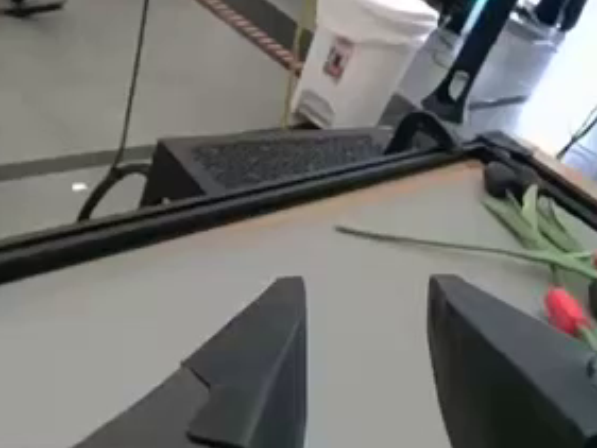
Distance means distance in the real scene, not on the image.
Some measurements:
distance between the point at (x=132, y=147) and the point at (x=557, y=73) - 3.6 m
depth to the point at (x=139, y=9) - 3.2 m
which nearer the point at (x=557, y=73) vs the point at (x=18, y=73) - the point at (x=18, y=73)
